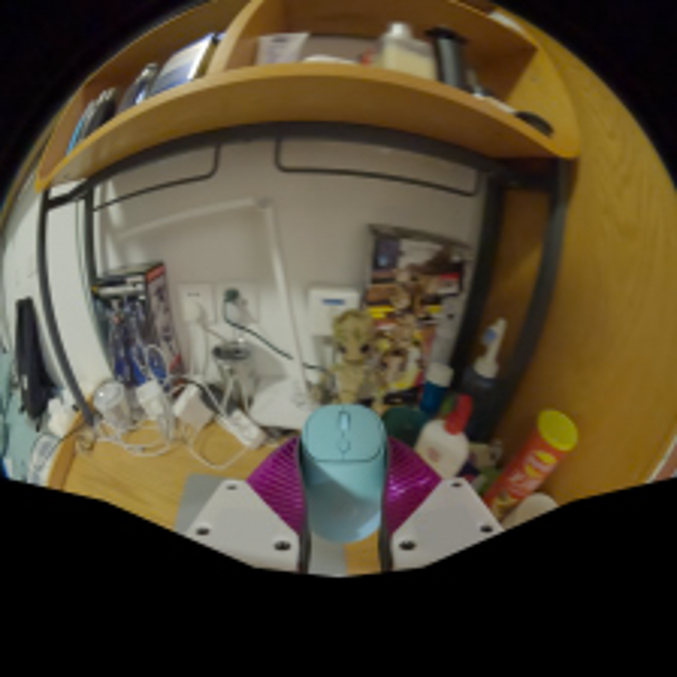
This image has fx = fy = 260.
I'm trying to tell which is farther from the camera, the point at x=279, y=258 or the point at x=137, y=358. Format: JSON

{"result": "point at x=137, y=358"}

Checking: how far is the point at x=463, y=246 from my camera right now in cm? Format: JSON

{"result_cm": 42.8}

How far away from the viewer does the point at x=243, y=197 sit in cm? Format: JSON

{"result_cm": 41.1}

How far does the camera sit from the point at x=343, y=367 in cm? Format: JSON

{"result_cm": 46.9}

